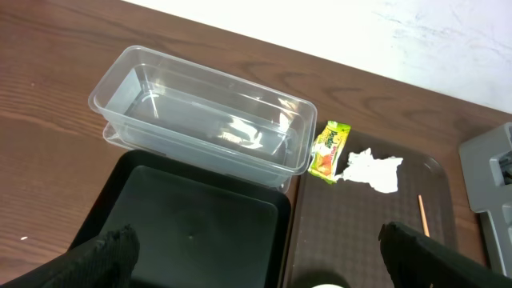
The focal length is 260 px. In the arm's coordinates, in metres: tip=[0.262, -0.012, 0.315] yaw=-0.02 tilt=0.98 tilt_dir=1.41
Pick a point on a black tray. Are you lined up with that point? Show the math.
Black tray: pixel (209, 219)
Spot straight below the gripper: (207, 275)
Error right in the picture: about -0.006 m
Error up in the picture: about 0.078 m
Picture right, in the arm's axes = (cos(yaw), sin(yaw)) = (cos(-0.02), sin(-0.02)) = (1.000, -0.020)
Picture up, in the arm's axes = (-sin(yaw), cos(yaw)) = (0.020, 1.000)
Move = error right * picture right + error up * picture up = -0.006 * (1.000, -0.020) + 0.078 * (0.020, 1.000) = (-0.004, 0.078) m
Goal = tip + move = (0.262, -0.012) + (-0.004, 0.078) = (0.258, 0.066) m
Length of the move = sqrt((-0.004)^2 + 0.078^2) = 0.078 m
Lined up (within 0.02 m)? 0.078 >= 0.02, so no
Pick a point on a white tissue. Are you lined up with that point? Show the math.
White tissue: pixel (369, 170)
Spot straight below the gripper: (207, 275)
Error right in the picture: about 0.274 m
Error up in the picture: about 0.179 m
Picture right, in the arm's axes = (cos(yaw), sin(yaw)) = (cos(-0.02), sin(-0.02)) = (1.000, -0.020)
Picture up, in the arm's axes = (-sin(yaw), cos(yaw)) = (0.020, 1.000)
Move = error right * picture right + error up * picture up = 0.274 * (1.000, -0.020) + 0.179 * (0.020, 1.000) = (0.278, 0.174) m
Goal = tip + move = (0.262, -0.012) + (0.278, 0.174) = (0.540, 0.162) m
Length of the move = sqrt(0.278^2 + 0.174^2) = 0.328 m
Lined up (within 0.02 m)? 0.328 >= 0.02, so no
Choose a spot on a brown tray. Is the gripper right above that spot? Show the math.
Brown tray: pixel (344, 211)
Spot straight below the gripper: (207, 275)
Error right in the picture: about 0.225 m
Error up in the picture: about 0.106 m
Picture right, in the arm's axes = (cos(yaw), sin(yaw)) = (cos(-0.02), sin(-0.02)) = (1.000, -0.020)
Picture up, in the arm's axes = (-sin(yaw), cos(yaw)) = (0.020, 1.000)
Move = error right * picture right + error up * picture up = 0.225 * (1.000, -0.020) + 0.106 * (0.020, 1.000) = (0.227, 0.101) m
Goal = tip + move = (0.262, -0.012) + (0.227, 0.101) = (0.489, 0.089) m
Length of the move = sqrt(0.227^2 + 0.101^2) = 0.248 m
Lined up (within 0.02 m)? 0.248 >= 0.02, so no
